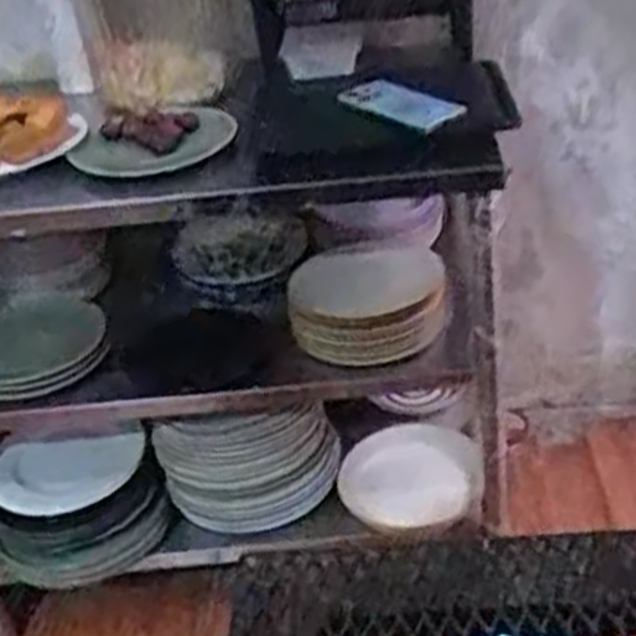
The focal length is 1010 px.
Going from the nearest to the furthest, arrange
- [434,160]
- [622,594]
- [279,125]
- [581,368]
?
1. [622,594]
2. [434,160]
3. [279,125]
4. [581,368]

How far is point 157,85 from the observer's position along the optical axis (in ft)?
4.349

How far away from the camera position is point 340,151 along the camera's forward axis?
4.229 feet

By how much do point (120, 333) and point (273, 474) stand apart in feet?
1.022

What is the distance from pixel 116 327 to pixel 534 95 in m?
0.733

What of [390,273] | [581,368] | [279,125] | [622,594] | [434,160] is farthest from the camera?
[581,368]

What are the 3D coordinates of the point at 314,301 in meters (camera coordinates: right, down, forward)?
(-0.005, -0.025, 1.487)

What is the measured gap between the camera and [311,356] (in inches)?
58.03

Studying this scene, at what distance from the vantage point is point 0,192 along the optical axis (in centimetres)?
122.9

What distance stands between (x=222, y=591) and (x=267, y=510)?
0.213 m

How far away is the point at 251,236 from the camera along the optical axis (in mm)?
1579

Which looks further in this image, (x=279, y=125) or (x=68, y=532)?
(x=68, y=532)

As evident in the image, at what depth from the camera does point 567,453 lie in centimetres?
186.2

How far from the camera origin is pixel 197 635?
165.6cm

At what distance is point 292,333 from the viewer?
4.943 ft

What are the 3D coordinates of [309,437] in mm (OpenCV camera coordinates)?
(-11, 178, 1533)

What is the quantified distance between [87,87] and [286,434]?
570mm

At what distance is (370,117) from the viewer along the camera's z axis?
1239 millimetres

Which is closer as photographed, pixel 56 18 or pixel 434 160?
pixel 434 160

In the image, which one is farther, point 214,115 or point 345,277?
point 345,277

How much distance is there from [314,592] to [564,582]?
165mm

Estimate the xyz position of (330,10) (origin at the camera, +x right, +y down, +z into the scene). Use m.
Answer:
(0.016, -0.392, 1.279)
